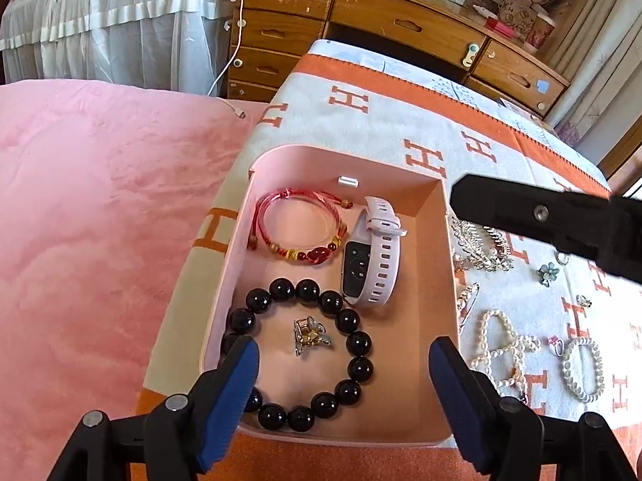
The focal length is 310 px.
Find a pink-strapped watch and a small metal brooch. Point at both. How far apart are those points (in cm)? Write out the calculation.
Pink-strapped watch: pixel (376, 264), depth ≈ 16.0 cm
Small metal brooch: pixel (309, 330), depth ≈ 17.3 cm
Gap across the image ≈ 5.2 cm
Depth gap = 17.3 - 16.0 = 1.3 cm
Total distance = √(gap across the image² + depth gap²) = √(5.2² + 1.3²) = 5.4 cm
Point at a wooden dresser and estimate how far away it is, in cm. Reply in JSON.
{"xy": [392, 27], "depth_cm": 75.8}
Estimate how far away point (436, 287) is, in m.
0.191
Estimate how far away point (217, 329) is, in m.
0.145
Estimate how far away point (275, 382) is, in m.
0.164
